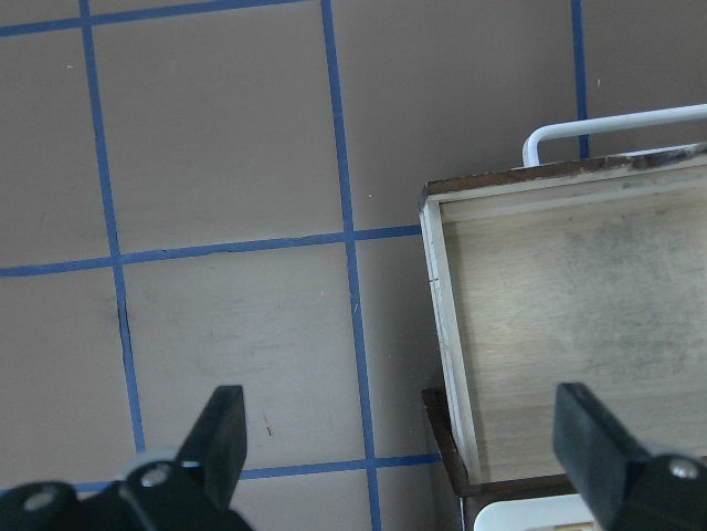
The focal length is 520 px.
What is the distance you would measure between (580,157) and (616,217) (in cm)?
12.3

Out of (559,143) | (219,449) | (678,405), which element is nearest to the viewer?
(219,449)

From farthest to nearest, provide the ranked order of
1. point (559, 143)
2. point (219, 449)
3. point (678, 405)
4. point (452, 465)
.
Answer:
point (559, 143), point (678, 405), point (452, 465), point (219, 449)

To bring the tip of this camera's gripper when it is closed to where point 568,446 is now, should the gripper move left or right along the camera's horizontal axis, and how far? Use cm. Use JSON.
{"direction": "right", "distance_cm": 4.2}

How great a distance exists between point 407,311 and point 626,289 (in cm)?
20.4

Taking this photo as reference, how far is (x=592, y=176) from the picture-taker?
0.354 m

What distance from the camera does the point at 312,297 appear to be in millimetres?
527

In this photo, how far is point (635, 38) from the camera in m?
0.504

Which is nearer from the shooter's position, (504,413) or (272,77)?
(504,413)

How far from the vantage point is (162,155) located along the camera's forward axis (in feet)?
1.704

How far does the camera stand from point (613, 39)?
19.87 inches

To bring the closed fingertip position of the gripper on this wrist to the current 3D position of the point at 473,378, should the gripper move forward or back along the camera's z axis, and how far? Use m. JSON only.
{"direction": "forward", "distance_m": 0.244}

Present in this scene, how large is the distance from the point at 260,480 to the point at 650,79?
0.566 metres

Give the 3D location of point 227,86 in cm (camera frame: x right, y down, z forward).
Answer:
(-13.5, -17.6, 51.4)

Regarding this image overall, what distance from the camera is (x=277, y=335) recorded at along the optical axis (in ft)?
1.740

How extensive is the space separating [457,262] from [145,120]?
0.343m

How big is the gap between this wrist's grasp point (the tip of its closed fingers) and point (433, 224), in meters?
0.228

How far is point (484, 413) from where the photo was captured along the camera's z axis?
40.1 centimetres

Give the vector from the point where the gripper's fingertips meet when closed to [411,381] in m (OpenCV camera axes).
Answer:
(0.039, 0.081, 0.372)

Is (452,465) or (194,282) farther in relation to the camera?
(194,282)

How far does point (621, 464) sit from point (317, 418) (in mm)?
456

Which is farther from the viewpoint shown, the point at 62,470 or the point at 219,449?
the point at 62,470

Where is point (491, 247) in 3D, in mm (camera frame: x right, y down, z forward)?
(103, -14, 413)

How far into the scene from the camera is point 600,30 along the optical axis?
19.85 inches

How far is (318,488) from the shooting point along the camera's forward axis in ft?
1.772

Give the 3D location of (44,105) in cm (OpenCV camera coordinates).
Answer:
(-32.0, -16.0, 51.8)

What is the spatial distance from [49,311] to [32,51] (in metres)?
0.262
